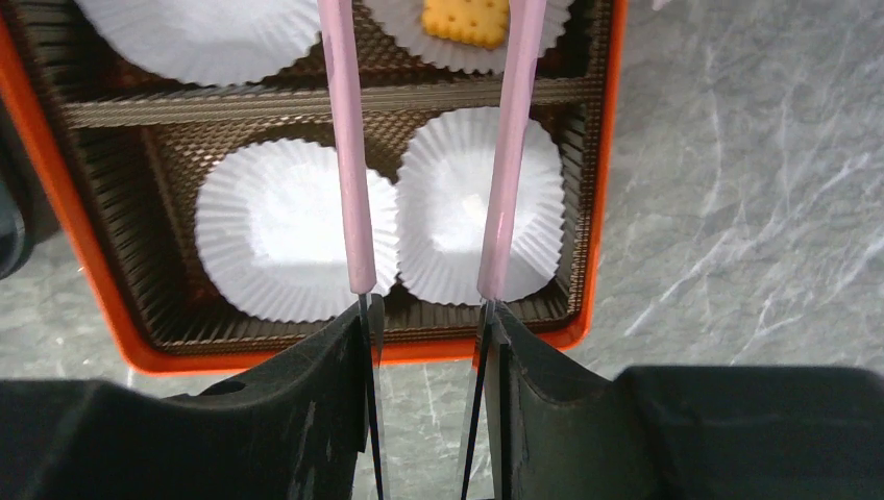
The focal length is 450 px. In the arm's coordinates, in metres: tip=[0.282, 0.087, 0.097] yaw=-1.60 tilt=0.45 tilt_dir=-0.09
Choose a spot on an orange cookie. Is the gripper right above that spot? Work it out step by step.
Orange cookie: pixel (468, 21)
Spot straight below the gripper: (435, 218)
Error right in the picture ≈ 0.014 m
Error up in the picture ≈ 0.086 m
Picture right, in the arm's axes = (cos(yaw), sin(yaw)) = (cos(-1.60), sin(-1.60)) = (-0.029, -1.000)
Picture up, in the arm's axes = (-sin(yaw), cos(yaw)) = (1.000, -0.029)
Move = error right × picture right + error up × picture up = 0.014 × (-0.029, -1.000) + 0.086 × (1.000, -0.029) = (0.086, -0.016) m
Goal = tip + move = (0.282, 0.087) + (0.086, -0.016) = (0.368, 0.071) m
Distance to move = √(0.086² + (-0.016)²) = 0.087 m
Lined up (within 0.02 m)? 0.087 ≥ 0.02, so no
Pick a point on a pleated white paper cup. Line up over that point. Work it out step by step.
Pleated white paper cup: pixel (268, 229)
Spot straight below the gripper: (435, 218)
Error right in the picture ≈ -0.083 m
Error up in the picture ≈ -0.004 m
Picture right, in the arm's axes = (cos(yaw), sin(yaw)) = (cos(-1.60), sin(-1.60)) = (-0.029, -1.000)
Picture up, in the arm's axes = (-sin(yaw), cos(yaw)) = (1.000, -0.029)
Move = error right × picture right + error up × picture up = -0.083 × (-0.029, -1.000) + (-0.004) × (1.000, -0.029) = (-0.002, 0.083) m
Goal = tip + move = (0.282, 0.087) + (-0.002, 0.083) = (0.280, 0.170) m
Distance to move = √((-0.002)² + 0.083²) = 0.083 m
Lined up to begin with (within 0.02 m)? 0.083 ≥ 0.02, so no
